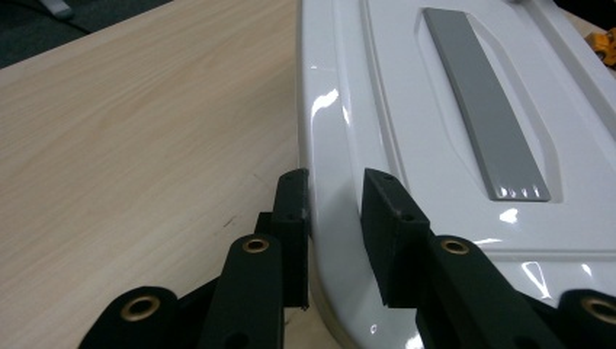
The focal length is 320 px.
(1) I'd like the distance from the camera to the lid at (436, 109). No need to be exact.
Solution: 7 in.
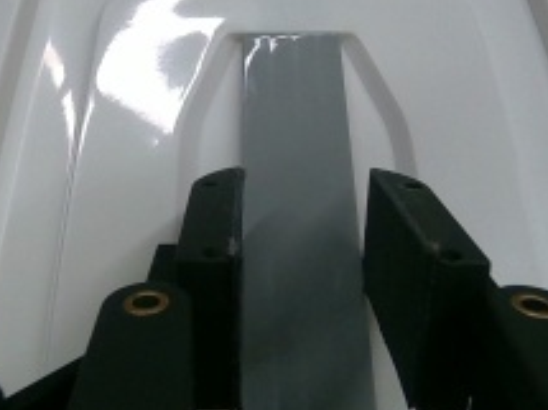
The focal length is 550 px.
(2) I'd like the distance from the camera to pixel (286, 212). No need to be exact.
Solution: 4 in.
